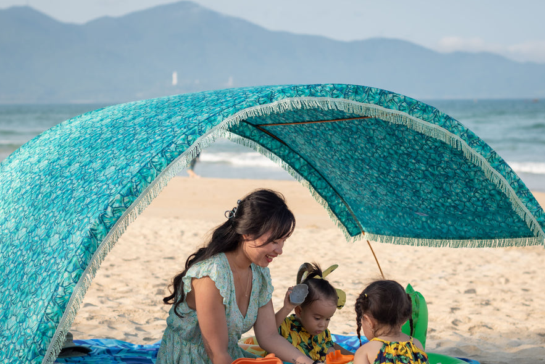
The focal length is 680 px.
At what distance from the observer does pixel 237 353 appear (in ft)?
12.3

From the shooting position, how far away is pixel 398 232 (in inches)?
216

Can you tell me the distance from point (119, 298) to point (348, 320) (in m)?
2.19

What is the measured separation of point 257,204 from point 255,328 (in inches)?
31.1

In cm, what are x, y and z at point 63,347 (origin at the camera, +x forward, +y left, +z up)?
(462, 142, -113)

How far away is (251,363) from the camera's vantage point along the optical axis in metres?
3.36

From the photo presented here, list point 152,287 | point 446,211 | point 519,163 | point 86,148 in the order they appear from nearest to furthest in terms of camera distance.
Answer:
point 86,148 → point 446,211 → point 152,287 → point 519,163

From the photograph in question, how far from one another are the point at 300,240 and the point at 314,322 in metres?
5.77

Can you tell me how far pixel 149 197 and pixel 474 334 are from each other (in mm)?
3531

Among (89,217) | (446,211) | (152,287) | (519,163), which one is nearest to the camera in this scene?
(89,217)

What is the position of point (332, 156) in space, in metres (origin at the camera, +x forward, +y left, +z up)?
(4.95, -0.43, 0.19)

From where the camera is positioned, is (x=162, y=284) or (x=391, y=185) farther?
(x=162, y=284)

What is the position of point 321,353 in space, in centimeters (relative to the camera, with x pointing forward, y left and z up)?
(419, -31, -106)

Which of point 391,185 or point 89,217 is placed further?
point 391,185

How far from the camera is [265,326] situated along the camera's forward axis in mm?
3741

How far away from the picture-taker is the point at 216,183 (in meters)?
17.5

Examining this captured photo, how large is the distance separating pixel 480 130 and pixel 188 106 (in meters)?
37.4

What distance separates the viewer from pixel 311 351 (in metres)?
4.16

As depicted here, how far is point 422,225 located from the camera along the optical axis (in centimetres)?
527

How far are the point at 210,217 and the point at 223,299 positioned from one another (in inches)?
352

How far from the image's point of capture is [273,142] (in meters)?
5.14

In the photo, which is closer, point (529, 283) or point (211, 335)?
point (211, 335)

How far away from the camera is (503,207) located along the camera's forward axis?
4502 millimetres
